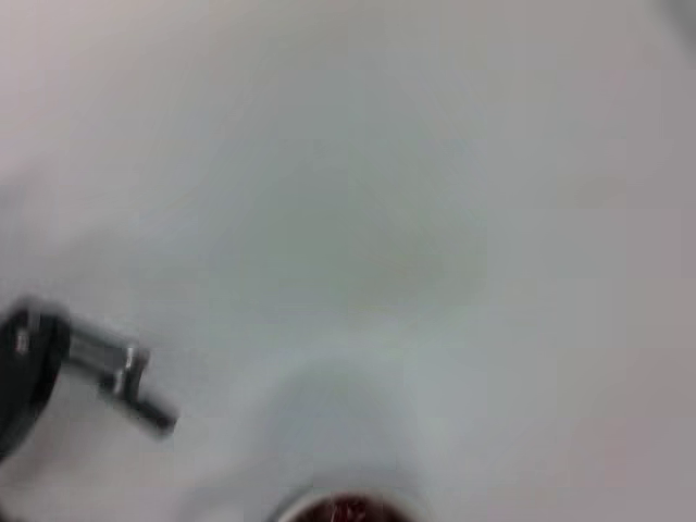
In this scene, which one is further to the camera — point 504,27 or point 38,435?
point 504,27

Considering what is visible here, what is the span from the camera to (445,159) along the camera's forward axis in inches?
16.34

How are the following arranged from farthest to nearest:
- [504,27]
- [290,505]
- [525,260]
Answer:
[504,27] → [525,260] → [290,505]

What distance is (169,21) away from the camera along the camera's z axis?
43.4 centimetres

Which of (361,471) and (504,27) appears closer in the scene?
(361,471)

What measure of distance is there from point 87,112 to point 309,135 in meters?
0.137

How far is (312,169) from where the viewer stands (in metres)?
0.407

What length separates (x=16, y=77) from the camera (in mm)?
415

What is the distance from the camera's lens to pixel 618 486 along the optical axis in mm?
354

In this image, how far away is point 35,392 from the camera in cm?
27.0

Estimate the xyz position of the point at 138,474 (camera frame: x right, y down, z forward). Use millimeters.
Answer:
(-111, 109, 340)

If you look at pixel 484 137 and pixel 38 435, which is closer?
pixel 38 435

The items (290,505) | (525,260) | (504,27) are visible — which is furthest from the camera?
(504,27)

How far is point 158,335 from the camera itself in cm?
36.7

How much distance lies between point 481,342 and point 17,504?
0.841 ft

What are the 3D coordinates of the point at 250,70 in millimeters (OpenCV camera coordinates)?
(-68, -124, 426)

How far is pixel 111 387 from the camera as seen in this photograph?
27.9 cm

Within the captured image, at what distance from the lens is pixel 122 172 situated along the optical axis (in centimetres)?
39.9

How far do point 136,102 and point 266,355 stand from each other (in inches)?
7.14

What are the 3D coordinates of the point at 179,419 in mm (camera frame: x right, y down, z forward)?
(-93, 83, 351)

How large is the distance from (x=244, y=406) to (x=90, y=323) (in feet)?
0.319

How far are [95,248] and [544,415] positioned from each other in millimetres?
271

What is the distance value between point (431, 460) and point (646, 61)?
0.302m
